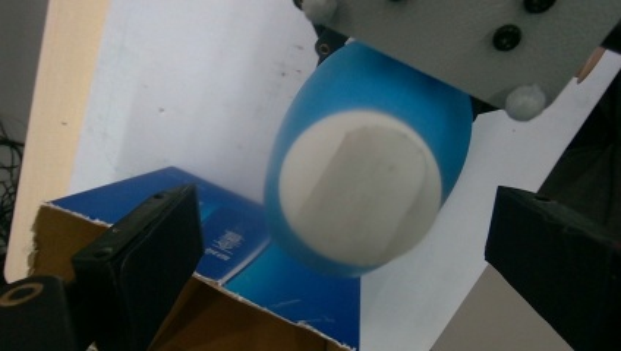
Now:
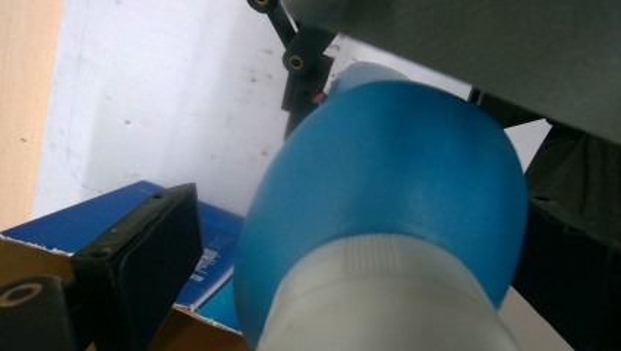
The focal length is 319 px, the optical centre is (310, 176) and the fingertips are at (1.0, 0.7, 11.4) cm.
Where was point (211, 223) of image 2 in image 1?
[235, 209]
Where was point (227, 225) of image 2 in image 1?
[249, 213]
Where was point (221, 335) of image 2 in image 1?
[246, 309]
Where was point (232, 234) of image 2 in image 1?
[254, 221]
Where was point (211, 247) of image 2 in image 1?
[237, 231]
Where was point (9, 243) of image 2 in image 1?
[57, 212]
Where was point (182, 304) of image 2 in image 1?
[210, 279]
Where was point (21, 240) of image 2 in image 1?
[68, 209]
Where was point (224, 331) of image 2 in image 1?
[249, 306]
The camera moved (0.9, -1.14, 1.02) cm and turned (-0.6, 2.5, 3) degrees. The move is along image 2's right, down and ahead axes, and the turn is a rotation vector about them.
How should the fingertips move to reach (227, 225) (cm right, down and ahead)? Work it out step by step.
Match in image 1: (249, 213)
Lens distortion: small
Corrected for the turn = (249, 213) rotated by (0.6, -2.5, -3) degrees = (236, 213)
Shift in y = 213 − 225 = -12 px
Pixels from centre = 213 − 176 = 37 px
Depth = (focal length × move down − pixels from centre × move ahead) ÷ shift = (319 × (-1.14) − 37 × 1.02) ÷ (-12) = (-363.66 − 37.74) ÷ (-12) = -401.4 ÷ (-12) = 33.4 cm
Right of the camera ≈ -8.8 cm
Down from the camera ≈ 5.3 cm
From the fingertips = (right, down, depth) − fingertips = (-8.8, 5.3, 33.4) − (1.0, 0.7, 11.4) = (-9.8, 4.6, 22.0) cm
If I closed now, would that point be between the fingertips? no
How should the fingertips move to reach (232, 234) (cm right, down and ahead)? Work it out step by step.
Match in image 1: (254, 221)
Lens distortion: small
Corrected for the turn = (254, 221) rotated by (0.6, -2.5, -3) degrees = (242, 221)
Shift in y = 221 − 234 = -13 px
Pixels from centre = 221 − 176 = 45 px
Depth = (focal length × move down − pixels from centre × move ahead) ÷ shift = (319 × (-1.14) − 45 × 1.02) ÷ (-13) = (-363.66 − 45.9) ÷ (-13) = -409.56 ÷ (-13) = 31.5 cm
Right of the camera = (x − centre x) × depth ÷ focal length = (232 − 310) × 31.5 ÷ 319 = -7.7 cm
Down from the camera = (y − centre y) × depth ÷ focal length = (234 − 176) × 31.5 ÷ 319 = 5.7 cm
From the fingertips = (right, down, depth) − fingertips = (-7.7, 5.7, 31.5) − (1.0, 0.7, 11.4) = (-8.7, 5.0, 20.1) cm
If I closed now, would that point be between the fingertips? no
